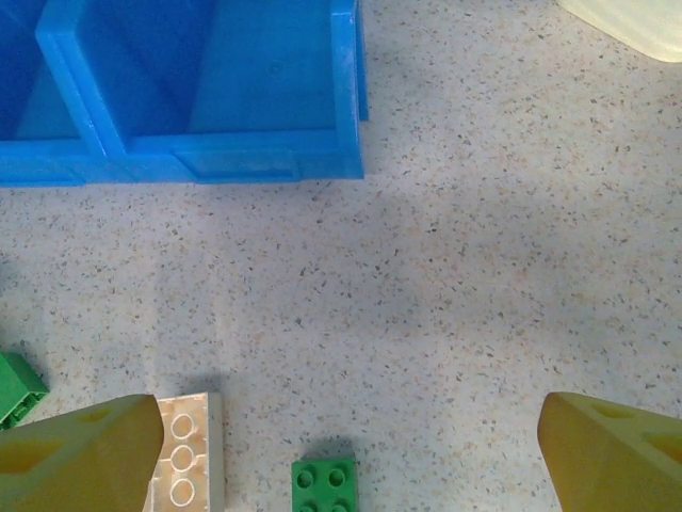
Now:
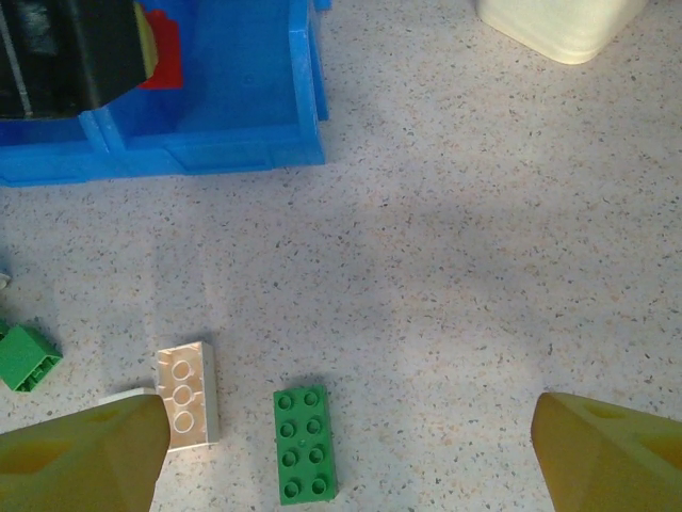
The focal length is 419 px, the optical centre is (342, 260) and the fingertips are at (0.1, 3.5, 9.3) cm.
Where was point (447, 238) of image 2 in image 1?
[508, 276]
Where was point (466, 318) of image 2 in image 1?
[530, 380]
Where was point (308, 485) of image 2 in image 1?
out of view
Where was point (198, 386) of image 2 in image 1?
[202, 448]
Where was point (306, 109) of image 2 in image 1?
[346, 114]
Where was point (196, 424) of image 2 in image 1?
[197, 495]
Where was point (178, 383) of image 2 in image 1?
[178, 442]
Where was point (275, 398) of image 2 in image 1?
[293, 471]
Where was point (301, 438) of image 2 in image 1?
out of view
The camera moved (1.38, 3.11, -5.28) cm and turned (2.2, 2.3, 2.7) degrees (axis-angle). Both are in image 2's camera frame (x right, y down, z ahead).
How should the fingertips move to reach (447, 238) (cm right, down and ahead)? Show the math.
Match in image 1: (508, 276)
Lens distortion: small
With the camera's turn undone = (508, 276) rotated by (-2.2, -2.3, -2.7) degrees = (490, 284)
Shift in y = 284 - 238 = 46 px
Pixels from centre = 284 - 260 = 24 px
Depth = (focal length · move down - pixels from centre · move ahead) / shift = (419 · 3.11 - 24 · (-5.28)) / 46 = (1303.09 - (-126.72)) / 46 = 1429.81 / 46 = 31.1 cm
Right of the camera = (x - centre x) · depth / focal length = (447 - 342) · 31.1 / 419 = 7.8 cm
Down from the camera = (y - centre y) · depth / focal length = (238 - 260) · 31.1 / 419 = -1.6 cm
From the fingertips = (right, down, depth) - fingertips = (7.8, -1.6, 31.1) - (0.1, 3.5, 9.3) = (7.7, -5.1, 21.8) cm
Is that point where the fingertips would close? no
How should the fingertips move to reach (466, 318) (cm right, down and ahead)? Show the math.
Match in image 1: (530, 380)
Lens distortion: small
With the camera's turn undone = (530, 380) rotated by (-2.2, -2.3, -2.7) degrees = (518, 387)
Shift in y = 387 - 318 = 69 px
Pixels from centre = 387 - 260 = 127 px
Depth = (focal length · move down - pixels from centre · move ahead) / shift = (419 · 3.11 - 127 · (-5.28)) / 69 = (1303.09 - (-670.56)) / 69 = 1973.65 / 69 = 28.6 cm
Right of the camera = (x - centre x) · depth / focal length = (466 - 342) · 28.6 / 419 = 8.5 cm
Down from the camera = (y - centre y) · depth / focal length = (318 - 260) · 28.6 / 419 = 4.0 cm
From the fingertips = (right, down, depth) - fingertips = (8.5, 4.0, 28.6) - (0.1, 3.5, 9.3) = (8.4, 0.5, 19.3) cm
Is that point where the fingertips would close? no
